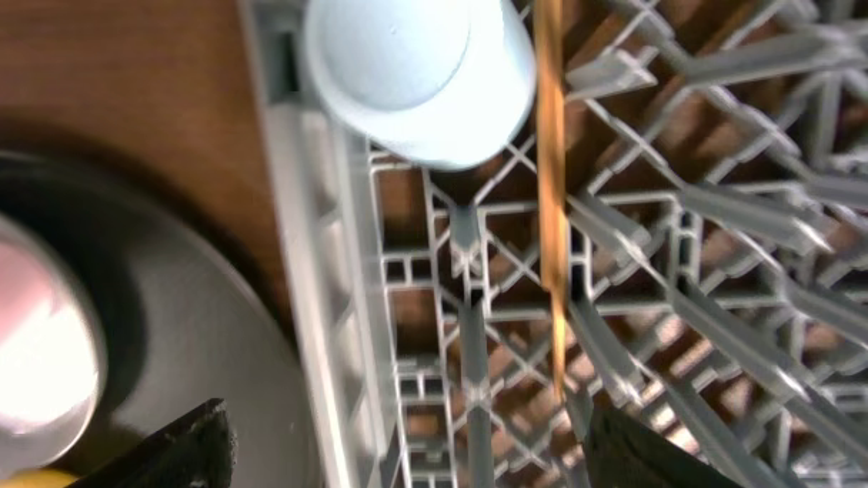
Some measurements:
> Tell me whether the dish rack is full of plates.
No, no plates in it.
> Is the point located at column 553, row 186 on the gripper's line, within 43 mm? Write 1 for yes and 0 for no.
0
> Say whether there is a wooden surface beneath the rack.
Yes, a brown wooden surface shows beneath it.
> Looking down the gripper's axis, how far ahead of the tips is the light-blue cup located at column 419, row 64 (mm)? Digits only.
66
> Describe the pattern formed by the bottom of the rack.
It is an open lattice of crisscrossing diagonal and straight gray bars.
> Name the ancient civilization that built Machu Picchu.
Machu Picchu was built by the Inca.
